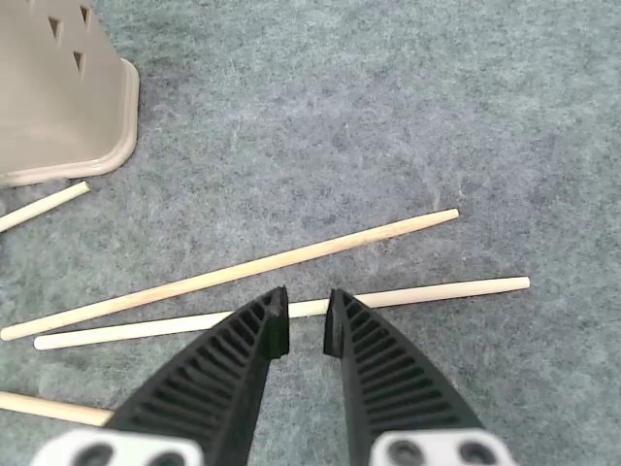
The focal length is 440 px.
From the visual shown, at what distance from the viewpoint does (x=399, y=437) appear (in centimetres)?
7.5

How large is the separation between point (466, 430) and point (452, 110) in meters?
0.16

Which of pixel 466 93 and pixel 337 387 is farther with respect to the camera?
pixel 466 93

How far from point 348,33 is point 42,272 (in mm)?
187

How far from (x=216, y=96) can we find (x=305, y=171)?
6.4cm

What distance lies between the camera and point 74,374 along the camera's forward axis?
16.9 cm

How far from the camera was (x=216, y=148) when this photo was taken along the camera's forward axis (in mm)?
208

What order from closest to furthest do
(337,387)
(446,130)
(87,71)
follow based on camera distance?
(337,387), (87,71), (446,130)

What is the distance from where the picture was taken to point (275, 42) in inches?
9.20

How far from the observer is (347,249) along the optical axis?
18.3cm

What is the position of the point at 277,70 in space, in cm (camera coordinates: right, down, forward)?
(-2.3, -8.4, 22.5)

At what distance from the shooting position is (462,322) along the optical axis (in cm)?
16.8

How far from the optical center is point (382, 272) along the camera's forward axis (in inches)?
7.00

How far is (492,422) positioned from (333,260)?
3.25 inches

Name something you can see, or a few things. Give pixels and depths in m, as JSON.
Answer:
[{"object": "chopstick", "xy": [427, 292], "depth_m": 0.171}]

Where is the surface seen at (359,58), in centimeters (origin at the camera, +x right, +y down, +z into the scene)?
(2.0, -9.0, 22.5)

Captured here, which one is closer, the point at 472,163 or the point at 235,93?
the point at 472,163

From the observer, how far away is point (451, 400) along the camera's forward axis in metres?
0.09
